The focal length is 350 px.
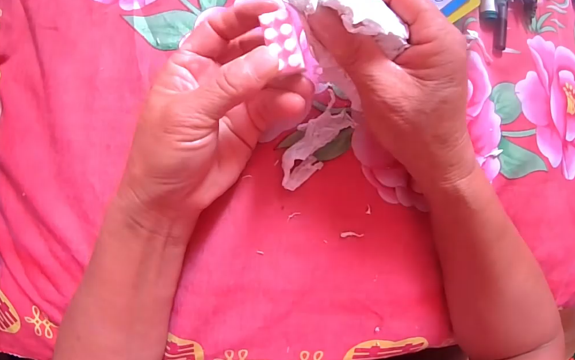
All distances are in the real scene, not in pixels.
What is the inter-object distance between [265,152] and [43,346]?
0.280 m

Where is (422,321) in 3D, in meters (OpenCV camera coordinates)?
(0.108, 0.112, 0.251)

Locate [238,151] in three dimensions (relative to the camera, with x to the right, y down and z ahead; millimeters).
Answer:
(-28, -16, 197)

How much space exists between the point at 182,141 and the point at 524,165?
24.3 centimetres

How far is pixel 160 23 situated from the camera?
0.214 meters

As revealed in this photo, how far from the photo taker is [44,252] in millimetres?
229

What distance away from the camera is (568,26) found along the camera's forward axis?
219 millimetres

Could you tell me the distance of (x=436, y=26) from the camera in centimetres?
14.2

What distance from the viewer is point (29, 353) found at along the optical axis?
0.819 feet

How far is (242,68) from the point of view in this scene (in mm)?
155

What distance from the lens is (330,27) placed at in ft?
0.505

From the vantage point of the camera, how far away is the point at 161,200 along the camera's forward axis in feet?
0.567

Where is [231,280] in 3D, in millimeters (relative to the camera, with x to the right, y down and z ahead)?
(-38, 68, 231)

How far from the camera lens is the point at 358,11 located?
13.7cm

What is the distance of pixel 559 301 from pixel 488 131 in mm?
207

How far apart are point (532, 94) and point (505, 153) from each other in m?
0.053
